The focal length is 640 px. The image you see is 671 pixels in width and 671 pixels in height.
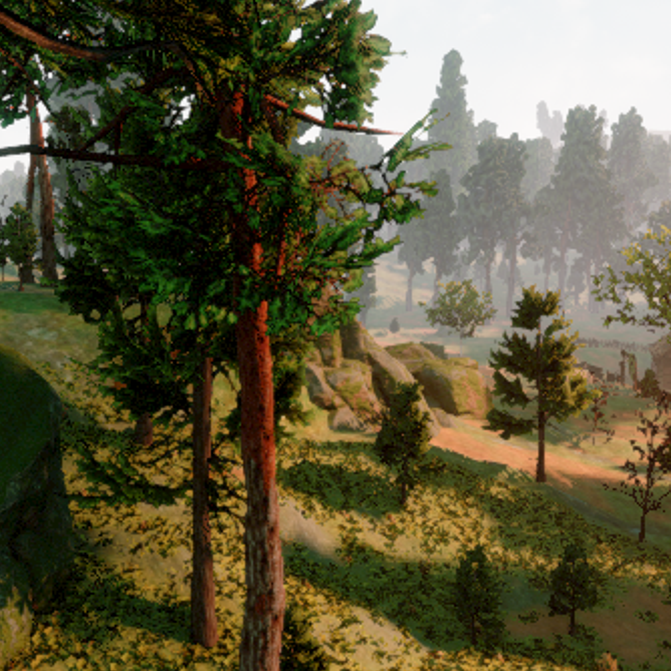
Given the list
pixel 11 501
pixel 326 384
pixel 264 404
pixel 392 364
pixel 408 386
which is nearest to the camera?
pixel 264 404

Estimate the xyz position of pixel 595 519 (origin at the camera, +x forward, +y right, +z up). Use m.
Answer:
(38.02, 14.02, -10.30)

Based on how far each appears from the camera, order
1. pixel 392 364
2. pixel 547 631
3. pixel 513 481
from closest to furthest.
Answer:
pixel 547 631 < pixel 513 481 < pixel 392 364

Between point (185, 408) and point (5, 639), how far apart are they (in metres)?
7.54

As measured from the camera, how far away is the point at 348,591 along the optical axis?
80.8 feet

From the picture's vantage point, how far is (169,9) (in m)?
7.28

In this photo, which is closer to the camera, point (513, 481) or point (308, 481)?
point (308, 481)

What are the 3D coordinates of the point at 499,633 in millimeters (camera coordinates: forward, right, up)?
(25713, 6087, -11563)

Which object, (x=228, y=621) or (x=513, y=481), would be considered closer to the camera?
(x=228, y=621)

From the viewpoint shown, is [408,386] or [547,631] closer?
[547,631]

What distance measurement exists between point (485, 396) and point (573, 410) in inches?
819

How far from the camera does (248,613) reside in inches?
467

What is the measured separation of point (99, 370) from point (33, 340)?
25447mm

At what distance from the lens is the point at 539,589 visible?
29.4 meters

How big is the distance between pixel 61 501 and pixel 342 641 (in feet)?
32.4

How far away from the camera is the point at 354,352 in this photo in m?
48.8

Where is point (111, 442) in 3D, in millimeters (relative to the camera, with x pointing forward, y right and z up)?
(27889, -10268, -4943)

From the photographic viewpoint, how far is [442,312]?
7777cm

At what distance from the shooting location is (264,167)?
682cm

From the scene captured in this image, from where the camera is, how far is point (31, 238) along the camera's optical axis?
4400cm

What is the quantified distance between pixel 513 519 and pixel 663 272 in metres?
37.5

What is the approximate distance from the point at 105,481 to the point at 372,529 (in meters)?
16.4

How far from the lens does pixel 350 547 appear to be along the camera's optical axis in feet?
90.7
